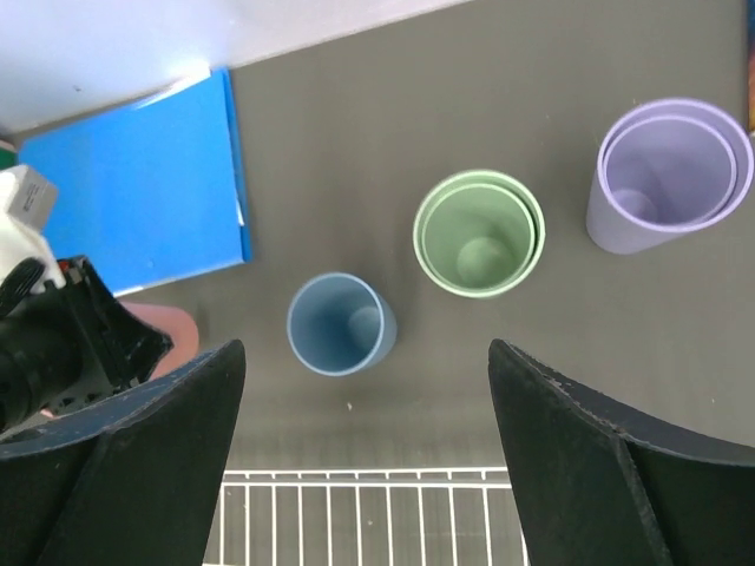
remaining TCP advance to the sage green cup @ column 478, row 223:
0.222 m.
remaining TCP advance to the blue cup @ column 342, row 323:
0.180 m.
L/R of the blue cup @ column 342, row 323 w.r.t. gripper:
Left.
